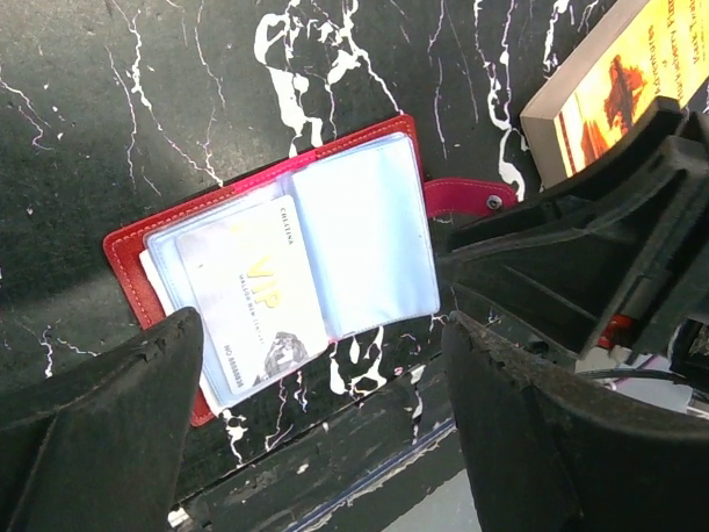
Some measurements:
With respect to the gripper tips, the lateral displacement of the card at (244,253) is 1.4 inches to the left.
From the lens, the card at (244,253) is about 8.8 inches away.
